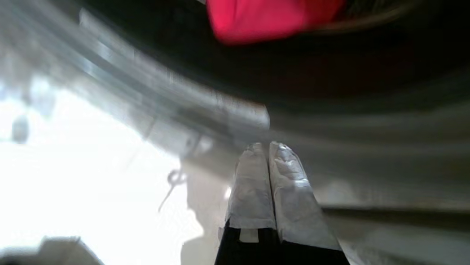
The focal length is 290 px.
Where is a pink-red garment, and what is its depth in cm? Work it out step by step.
Pixel: (248, 21)
Endpoints: (210, 22), (328, 22)
Apparent size = 328 - 210 = 118 px
Real size: about 12.2 cm
Distance = focal length * real size / apparent size = 290 * 12.2 / 118 = 30.0 cm
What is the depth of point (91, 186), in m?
0.620
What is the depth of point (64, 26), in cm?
33.1
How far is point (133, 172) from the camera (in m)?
0.642
